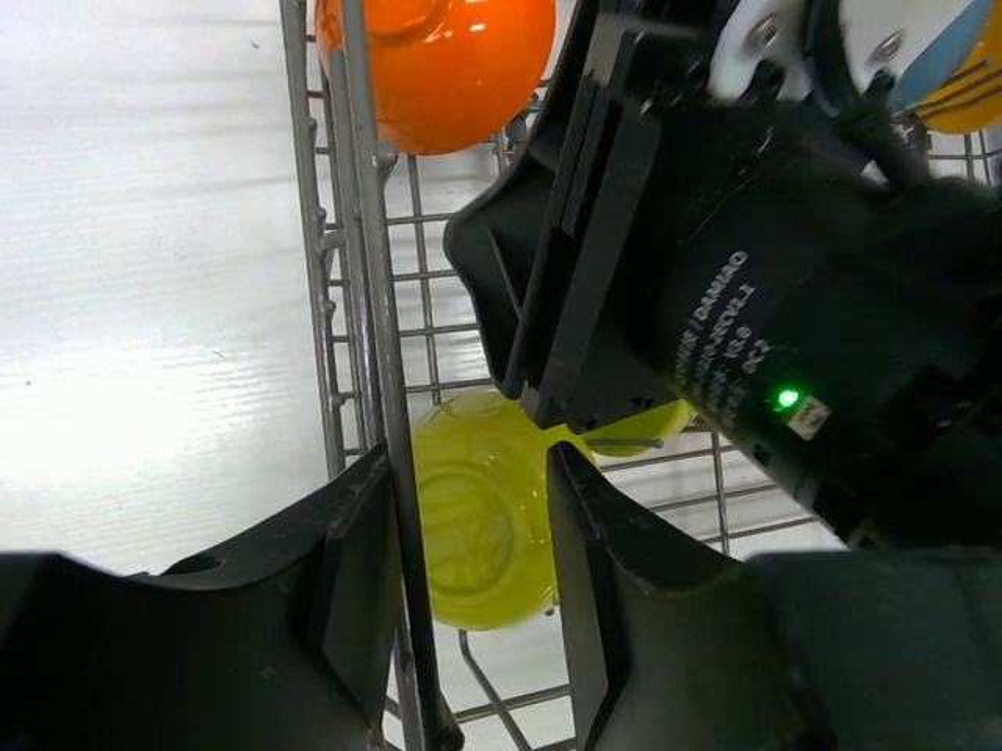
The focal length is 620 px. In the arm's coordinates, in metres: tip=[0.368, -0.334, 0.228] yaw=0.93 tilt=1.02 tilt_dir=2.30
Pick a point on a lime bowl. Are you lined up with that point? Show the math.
Lime bowl: pixel (478, 531)
Spot straight below the gripper: (407, 448)
Offset right in the picture ≈ 0.025 m
Offset up in the picture ≈ -0.034 m
Picture right, in the arm's axes = (cos(yaw), sin(yaw)) = (cos(0.93), sin(0.93)) = (0.598, 0.802)
Picture up, in the arm's axes = (-sin(yaw), cos(yaw)) = (-0.802, 0.598)
Move = offset right * picture right + offset up * picture up = 0.025 * (0.598, 0.802) + (-0.034) * (-0.802, 0.598) = (0.042, 0.000) m
New position = tip + move = (0.368, -0.334) + (0.042, 0.000) = (0.410, -0.334) m
Length of the move = sqrt(0.042^2 + 0.000^2) = 0.042 m
Lined up (within 0.02 m)? 0.042 >= 0.02, so no
